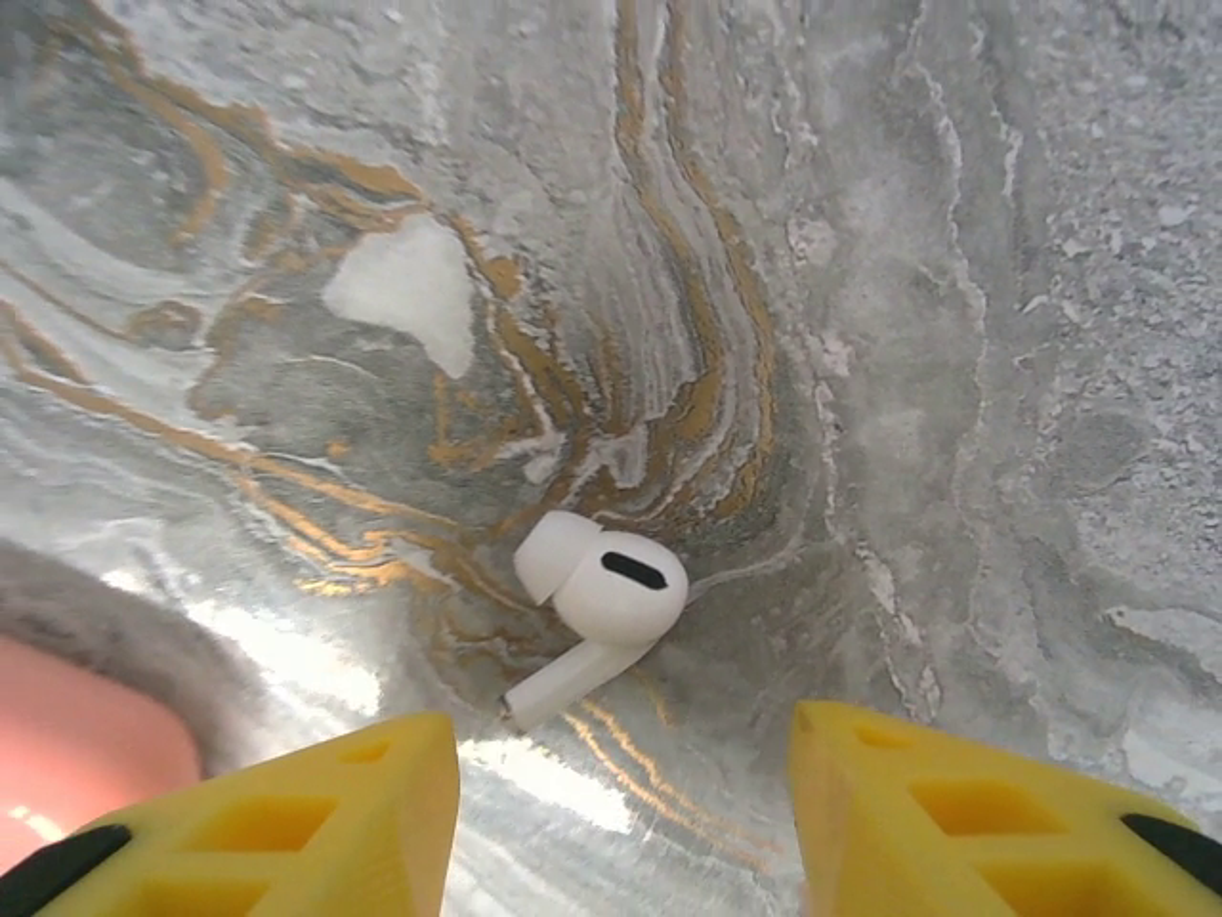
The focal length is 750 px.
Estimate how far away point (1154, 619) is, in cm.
10.8
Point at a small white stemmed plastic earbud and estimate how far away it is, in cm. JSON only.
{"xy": [613, 583], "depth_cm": 10.2}
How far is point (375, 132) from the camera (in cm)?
9.6
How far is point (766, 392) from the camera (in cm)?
10.2
